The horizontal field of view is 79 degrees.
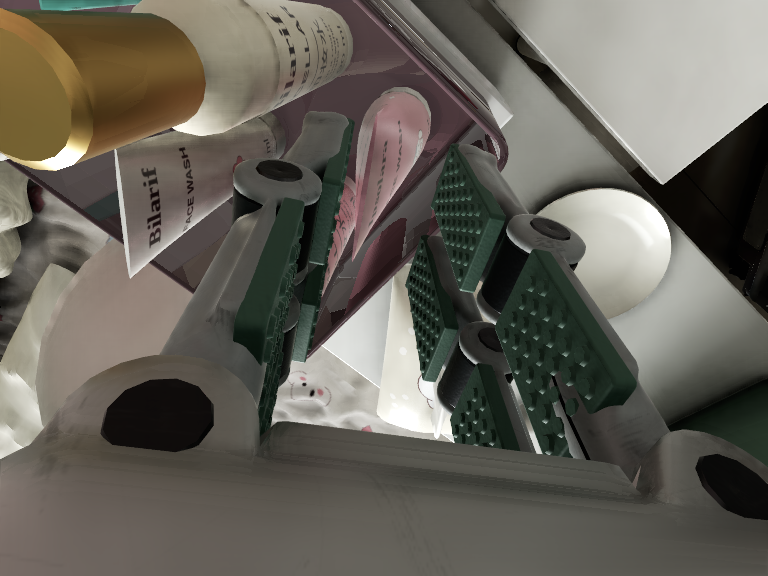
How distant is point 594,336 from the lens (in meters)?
0.066

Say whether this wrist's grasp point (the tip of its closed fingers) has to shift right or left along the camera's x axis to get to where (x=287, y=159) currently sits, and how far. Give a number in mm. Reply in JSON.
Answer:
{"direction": "left", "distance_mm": 20}

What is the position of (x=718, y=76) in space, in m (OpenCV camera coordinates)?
(0.224, -0.142, 0.310)

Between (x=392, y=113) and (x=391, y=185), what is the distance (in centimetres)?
2.5

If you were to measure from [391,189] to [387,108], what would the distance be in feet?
0.099

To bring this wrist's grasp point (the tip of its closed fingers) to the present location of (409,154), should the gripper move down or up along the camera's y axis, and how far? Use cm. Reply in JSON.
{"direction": "up", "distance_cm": 3.9}

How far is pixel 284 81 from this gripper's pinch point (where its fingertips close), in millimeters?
58

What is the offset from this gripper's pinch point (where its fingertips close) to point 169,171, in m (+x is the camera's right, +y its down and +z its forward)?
(-0.079, -0.029, 0.041)

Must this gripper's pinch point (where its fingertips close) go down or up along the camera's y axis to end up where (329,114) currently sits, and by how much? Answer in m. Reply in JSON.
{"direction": "up", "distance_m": 0.031}

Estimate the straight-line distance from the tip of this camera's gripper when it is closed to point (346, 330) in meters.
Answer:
0.342

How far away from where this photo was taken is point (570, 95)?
2.552 ft

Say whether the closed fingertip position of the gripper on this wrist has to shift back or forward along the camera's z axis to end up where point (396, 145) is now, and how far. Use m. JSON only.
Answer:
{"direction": "forward", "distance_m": 0.031}

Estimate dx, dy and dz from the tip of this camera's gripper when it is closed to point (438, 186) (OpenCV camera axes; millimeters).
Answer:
(16, -16, 8)

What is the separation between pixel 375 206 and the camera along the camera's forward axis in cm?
15.6

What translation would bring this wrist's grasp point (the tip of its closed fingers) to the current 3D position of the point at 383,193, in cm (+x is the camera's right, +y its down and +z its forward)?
(0.0, -1.9, 3.1)

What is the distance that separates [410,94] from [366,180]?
0.368 feet

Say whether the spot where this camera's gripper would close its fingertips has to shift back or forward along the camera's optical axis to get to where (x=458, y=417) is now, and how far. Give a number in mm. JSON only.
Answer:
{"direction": "back", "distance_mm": 22}

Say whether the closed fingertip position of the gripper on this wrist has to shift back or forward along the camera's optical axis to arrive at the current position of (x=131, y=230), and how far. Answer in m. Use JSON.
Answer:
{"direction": "forward", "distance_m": 0.031}

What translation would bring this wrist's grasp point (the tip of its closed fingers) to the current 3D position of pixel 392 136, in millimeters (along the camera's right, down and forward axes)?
(3, -36, 24)

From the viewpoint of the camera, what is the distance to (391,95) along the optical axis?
0.666 ft
